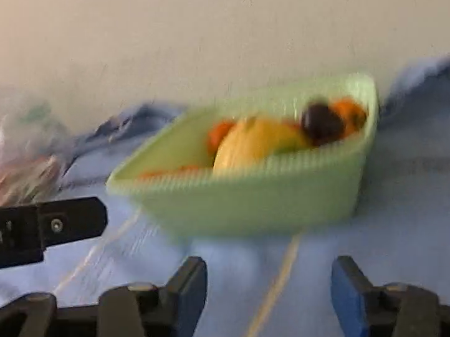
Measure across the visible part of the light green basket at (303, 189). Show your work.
Physical span ≈ 15.7 cm
Opposite edges: (111, 192), (372, 141)
Apparent span = √((372 − 111)² + (192 − 141)²) = 266 px
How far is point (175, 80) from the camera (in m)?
0.461
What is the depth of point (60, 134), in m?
0.479
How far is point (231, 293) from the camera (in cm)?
23.4
